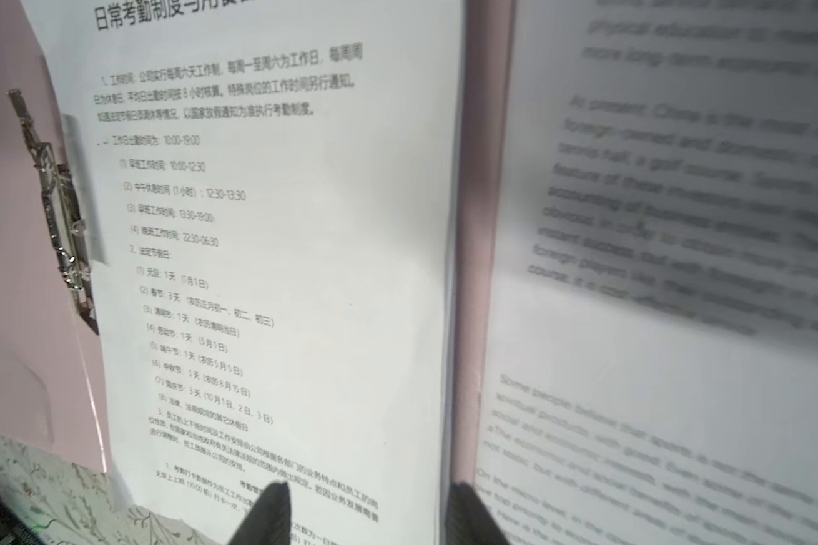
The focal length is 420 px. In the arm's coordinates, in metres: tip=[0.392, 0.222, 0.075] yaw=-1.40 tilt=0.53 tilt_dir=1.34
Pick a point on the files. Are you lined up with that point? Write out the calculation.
Files: pixel (276, 193)
Where the gripper would land: (446, 382)
Gap right in the picture ≈ -0.064 m
Gap up in the picture ≈ 0.057 m
Picture right, in the arm's axes = (cos(yaw), sin(yaw)) = (cos(-1.40), sin(-1.40)) = (0.170, -0.985)
Picture up, in the arm's axes = (-sin(yaw), cos(yaw)) = (0.985, 0.170)
Move = gap right × picture right + gap up × picture up = -0.064 × (0.170, -0.985) + 0.057 × (0.985, 0.170) = (0.045, 0.073) m
New position = tip + move = (0.392, 0.222) + (0.045, 0.073) = (0.437, 0.295) m
Length of the move = √(0.045² + 0.073²) = 0.086 m
Lined up (within 0.02 m)? 0.086 ≥ 0.02, so no
